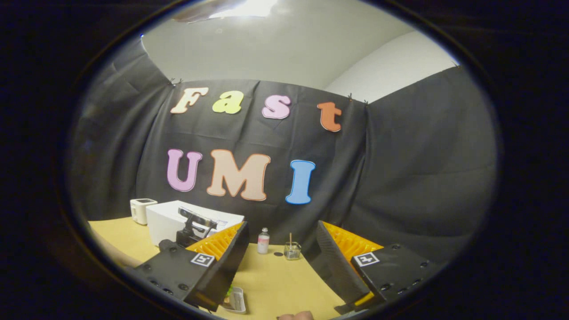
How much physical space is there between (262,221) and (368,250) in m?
0.80

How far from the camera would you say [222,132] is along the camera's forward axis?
86.5 cm

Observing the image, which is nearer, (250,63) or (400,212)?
(400,212)

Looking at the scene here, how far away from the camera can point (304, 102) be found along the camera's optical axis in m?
1.05

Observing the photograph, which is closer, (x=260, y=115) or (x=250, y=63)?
(x=260, y=115)

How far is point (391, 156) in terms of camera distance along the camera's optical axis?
2.290 ft

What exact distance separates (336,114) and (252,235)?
46.17 inches

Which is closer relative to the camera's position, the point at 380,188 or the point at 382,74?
the point at 380,188

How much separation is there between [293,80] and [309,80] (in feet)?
0.98

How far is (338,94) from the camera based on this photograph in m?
1.11

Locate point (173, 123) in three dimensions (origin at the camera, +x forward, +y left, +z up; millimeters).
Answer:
(772, 838, 336)

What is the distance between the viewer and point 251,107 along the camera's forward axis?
0.96m

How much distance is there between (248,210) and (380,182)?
2.704 ft

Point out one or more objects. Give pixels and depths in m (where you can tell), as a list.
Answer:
- table [275, 285]
- microwave oven [169, 219]
- small bottle [264, 241]: 0.642 m
- small white appliance [142, 209]
- glass holder [292, 251]

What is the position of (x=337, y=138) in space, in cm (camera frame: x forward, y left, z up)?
(99.5, -39.0, 21.0)

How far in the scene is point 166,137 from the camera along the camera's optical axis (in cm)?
73.3

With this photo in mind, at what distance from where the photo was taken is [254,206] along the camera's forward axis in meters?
0.79

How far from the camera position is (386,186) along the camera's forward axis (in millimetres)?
665
